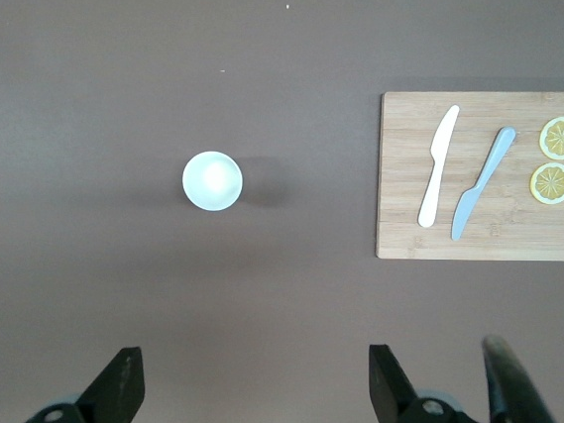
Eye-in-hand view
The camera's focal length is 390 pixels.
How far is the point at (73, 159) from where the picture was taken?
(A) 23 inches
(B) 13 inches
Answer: A
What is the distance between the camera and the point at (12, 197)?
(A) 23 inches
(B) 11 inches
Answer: A
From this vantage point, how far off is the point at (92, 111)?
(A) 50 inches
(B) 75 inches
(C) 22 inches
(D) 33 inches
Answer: C
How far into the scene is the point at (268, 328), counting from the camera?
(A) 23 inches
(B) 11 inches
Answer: A
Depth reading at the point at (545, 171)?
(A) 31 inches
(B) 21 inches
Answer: B
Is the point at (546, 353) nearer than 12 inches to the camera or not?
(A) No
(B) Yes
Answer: A
